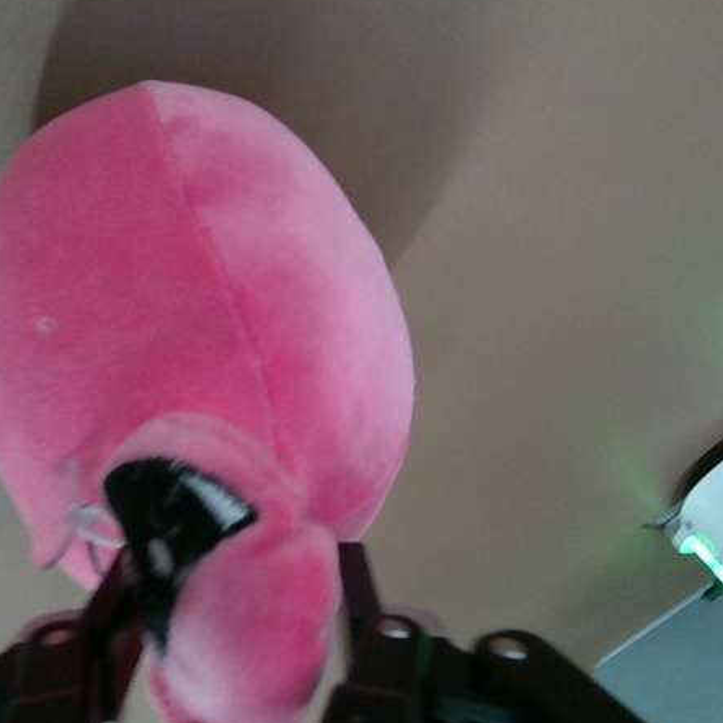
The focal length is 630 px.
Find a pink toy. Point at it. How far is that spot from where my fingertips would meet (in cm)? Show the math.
Where the fingertips would meet: pixel (243, 573), depth ≈ 16.4 cm
Pink toy: pixel (188, 353), depth ≈ 15.2 cm
Ahead = object depth - fingertip depth = 15.2 - 16.4 = -1.2 cm
Right of the fingertips ≈ -1.2 cm
Down from the fingertips ≈ -5.7 cm
Straight-line distance = √(ahead² + right² + down²) = √((-1.2)² + (-1.2)² + (-5.7)²) = 5.9 cm
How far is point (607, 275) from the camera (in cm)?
33.3
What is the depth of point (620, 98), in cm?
26.5
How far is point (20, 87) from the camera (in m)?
0.21
